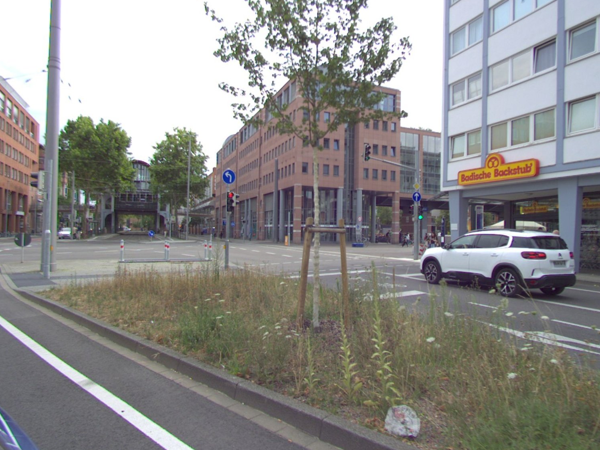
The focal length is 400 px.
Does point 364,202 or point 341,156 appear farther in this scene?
point 364,202

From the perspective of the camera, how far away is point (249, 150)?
69469 millimetres

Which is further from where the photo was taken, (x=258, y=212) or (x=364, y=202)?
(x=258, y=212)

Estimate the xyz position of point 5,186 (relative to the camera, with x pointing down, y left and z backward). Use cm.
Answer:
(-588, 4549, -6401)

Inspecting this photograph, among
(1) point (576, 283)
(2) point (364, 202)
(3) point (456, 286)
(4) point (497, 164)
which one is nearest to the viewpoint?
(1) point (576, 283)

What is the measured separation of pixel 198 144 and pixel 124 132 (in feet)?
55.2

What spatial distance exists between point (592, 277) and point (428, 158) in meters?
55.8

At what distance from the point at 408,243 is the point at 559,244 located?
3773cm

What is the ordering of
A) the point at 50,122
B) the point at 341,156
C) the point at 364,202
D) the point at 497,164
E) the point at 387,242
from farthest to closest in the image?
the point at 387,242 > the point at 364,202 > the point at 341,156 > the point at 497,164 > the point at 50,122

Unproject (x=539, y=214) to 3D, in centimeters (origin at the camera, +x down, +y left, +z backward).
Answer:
(-51, -1260, -2046)

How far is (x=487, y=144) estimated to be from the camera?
1896 cm

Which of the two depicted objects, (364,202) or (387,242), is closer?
(364,202)

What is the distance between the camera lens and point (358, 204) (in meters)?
50.3

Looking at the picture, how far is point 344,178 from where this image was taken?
49.4 m

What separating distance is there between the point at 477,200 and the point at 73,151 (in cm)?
4575

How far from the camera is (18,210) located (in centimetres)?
7290

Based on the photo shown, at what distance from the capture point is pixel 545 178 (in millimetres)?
16302

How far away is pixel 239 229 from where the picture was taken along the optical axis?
75.7 metres

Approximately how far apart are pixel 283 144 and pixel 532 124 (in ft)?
125

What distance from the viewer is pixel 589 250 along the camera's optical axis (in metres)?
8.59

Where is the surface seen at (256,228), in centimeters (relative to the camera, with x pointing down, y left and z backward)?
(54, 699, -6500)

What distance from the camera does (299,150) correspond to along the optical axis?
47.3 m

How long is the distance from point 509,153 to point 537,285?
10.6 meters
